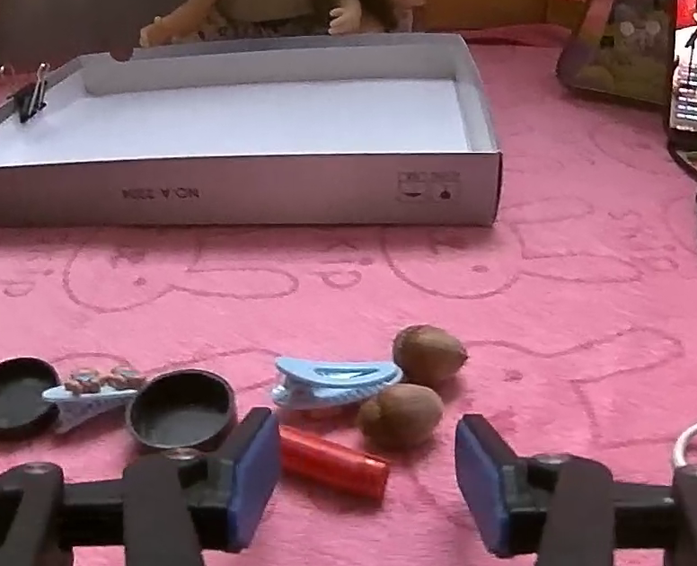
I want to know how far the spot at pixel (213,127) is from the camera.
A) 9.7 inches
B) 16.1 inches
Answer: B) 16.1 inches
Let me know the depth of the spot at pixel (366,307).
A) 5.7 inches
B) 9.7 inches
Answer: B) 9.7 inches
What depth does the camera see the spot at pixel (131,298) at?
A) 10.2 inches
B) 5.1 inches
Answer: A) 10.2 inches
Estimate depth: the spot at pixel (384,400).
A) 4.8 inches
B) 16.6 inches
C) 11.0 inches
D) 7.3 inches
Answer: D) 7.3 inches
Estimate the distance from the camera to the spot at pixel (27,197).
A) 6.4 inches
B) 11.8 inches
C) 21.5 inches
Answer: B) 11.8 inches
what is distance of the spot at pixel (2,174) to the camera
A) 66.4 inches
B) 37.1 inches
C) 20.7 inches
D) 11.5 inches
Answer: D) 11.5 inches
